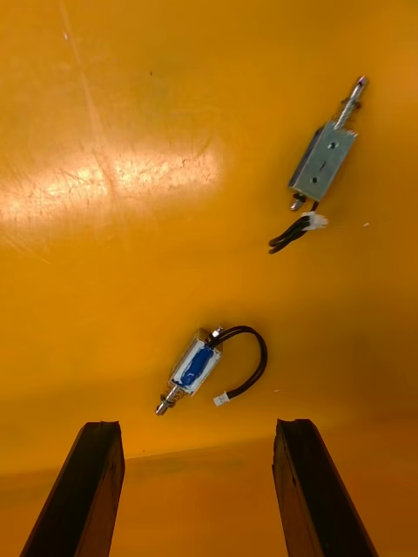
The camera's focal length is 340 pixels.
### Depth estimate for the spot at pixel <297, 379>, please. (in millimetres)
I'd say 185 millimetres.

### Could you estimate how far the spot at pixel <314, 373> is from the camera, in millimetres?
About 183 millimetres from the camera.

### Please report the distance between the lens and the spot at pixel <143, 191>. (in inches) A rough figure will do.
6 inches.

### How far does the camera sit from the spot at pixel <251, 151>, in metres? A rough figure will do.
Approximately 0.16 metres.

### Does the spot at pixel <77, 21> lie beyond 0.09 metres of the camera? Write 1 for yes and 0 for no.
1

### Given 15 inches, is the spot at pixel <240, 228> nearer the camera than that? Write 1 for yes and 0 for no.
1

